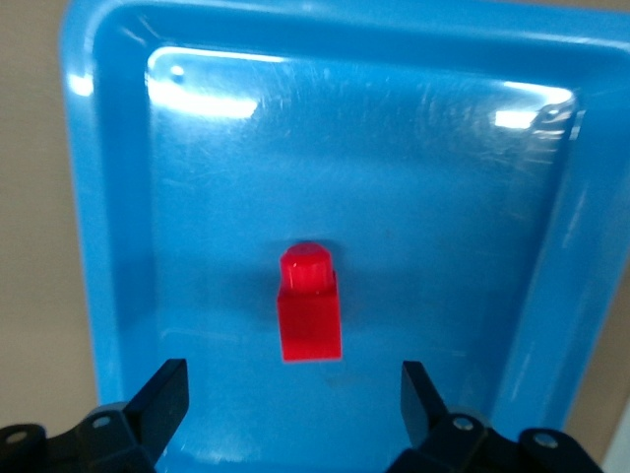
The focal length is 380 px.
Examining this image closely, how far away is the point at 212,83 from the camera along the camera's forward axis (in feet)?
0.59

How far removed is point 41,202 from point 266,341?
0.14m

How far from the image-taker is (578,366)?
0.20 metres

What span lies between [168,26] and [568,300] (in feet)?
0.77

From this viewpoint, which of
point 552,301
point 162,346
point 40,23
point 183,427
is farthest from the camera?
point 183,427

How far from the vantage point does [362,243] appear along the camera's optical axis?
0.684 ft

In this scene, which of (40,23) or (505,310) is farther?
(505,310)

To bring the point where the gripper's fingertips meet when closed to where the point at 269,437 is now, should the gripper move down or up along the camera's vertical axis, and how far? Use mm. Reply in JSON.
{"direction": "down", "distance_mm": 68}

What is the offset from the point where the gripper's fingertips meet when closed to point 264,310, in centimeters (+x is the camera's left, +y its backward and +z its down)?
(2.1, -5.8, -2.1)

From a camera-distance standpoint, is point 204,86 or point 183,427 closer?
point 204,86

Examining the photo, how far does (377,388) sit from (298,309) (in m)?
0.09

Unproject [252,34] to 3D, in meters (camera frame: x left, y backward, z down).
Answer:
(0.028, -0.164, -0.089)

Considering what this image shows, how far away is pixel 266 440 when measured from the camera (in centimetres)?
25.3

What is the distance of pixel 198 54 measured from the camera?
0.581ft

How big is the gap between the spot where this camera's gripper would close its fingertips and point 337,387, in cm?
8.4

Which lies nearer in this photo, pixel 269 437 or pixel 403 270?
pixel 403 270

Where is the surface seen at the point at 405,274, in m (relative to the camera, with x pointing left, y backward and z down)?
(-0.049, -0.214, 0.019)

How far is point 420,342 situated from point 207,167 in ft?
0.52

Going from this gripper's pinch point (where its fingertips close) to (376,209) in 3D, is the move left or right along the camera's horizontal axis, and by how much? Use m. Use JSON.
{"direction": "right", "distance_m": 0.041}

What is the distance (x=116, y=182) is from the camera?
0.18m

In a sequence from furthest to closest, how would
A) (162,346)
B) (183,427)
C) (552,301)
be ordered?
(183,427)
(162,346)
(552,301)

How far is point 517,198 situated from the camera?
200 mm

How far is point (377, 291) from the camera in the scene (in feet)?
0.71

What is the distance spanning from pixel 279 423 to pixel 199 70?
21.3 cm

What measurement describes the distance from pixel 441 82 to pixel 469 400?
19.1 centimetres

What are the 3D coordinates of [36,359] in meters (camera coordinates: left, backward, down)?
(0.172, -0.231, 0.072)

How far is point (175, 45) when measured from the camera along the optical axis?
17.5 cm
